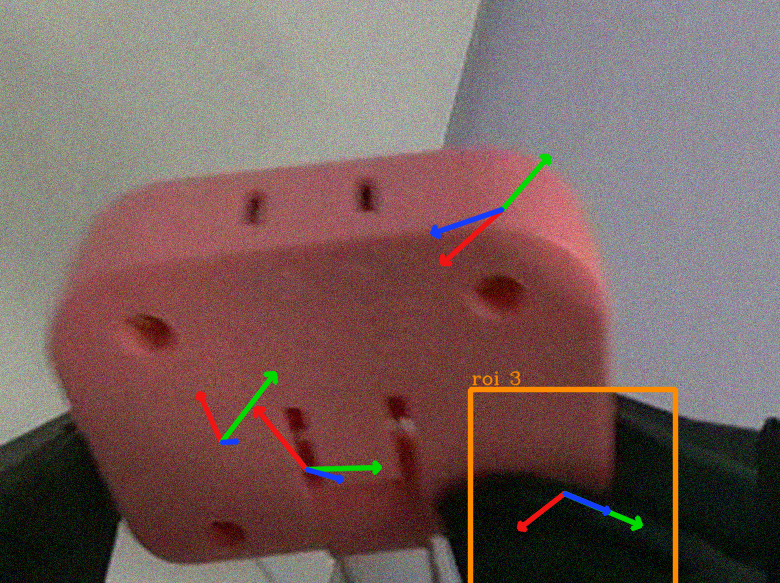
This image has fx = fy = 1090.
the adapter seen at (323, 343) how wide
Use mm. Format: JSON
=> {"value_mm": 63}
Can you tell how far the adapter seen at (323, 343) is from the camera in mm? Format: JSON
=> {"value_mm": 122}
